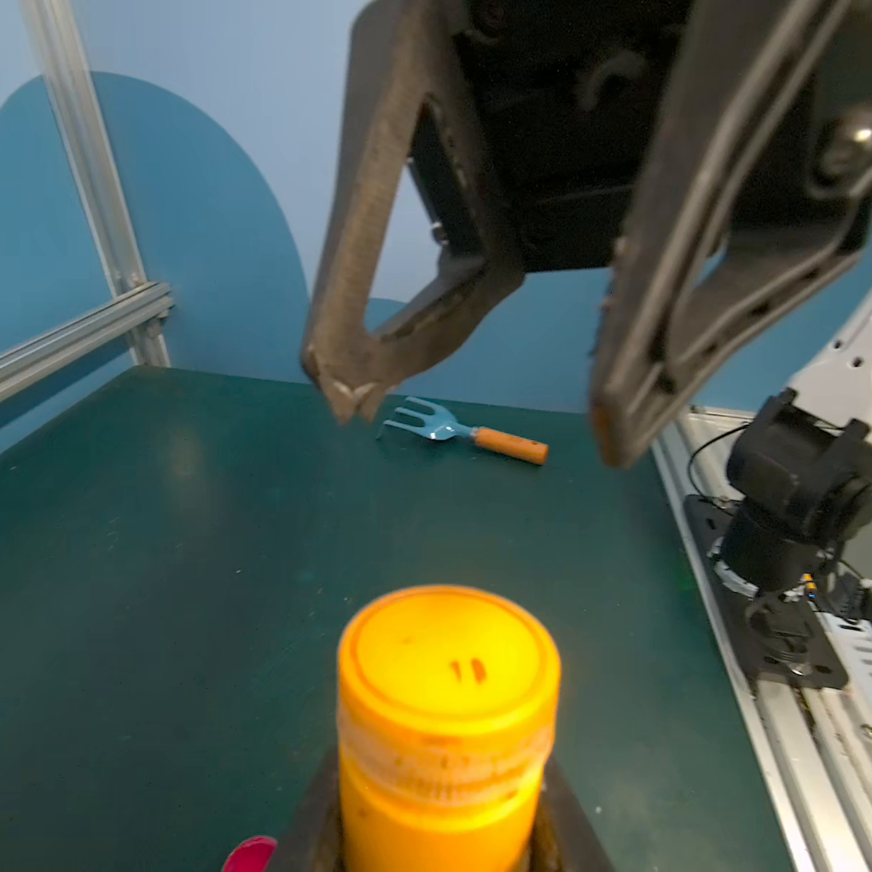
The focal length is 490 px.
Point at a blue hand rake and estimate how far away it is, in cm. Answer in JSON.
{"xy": [437, 426], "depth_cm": 55.4}
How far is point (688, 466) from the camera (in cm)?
53.3
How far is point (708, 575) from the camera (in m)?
0.422
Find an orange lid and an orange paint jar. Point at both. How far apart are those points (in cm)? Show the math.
Orange lid: at (447, 665), depth: about 6.8 cm
Orange paint jar: at (443, 785), depth: about 6.2 cm
Offset in the image plane: about 1.2 cm
Depth offset = 6.8 - 6.2 = 0.6 cm
Straight-line distance = sqrt(offset in the image plane^2 + depth offset^2) = sqrt(1.2^2 + 0.6^2) = 1.3 cm
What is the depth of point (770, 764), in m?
0.307
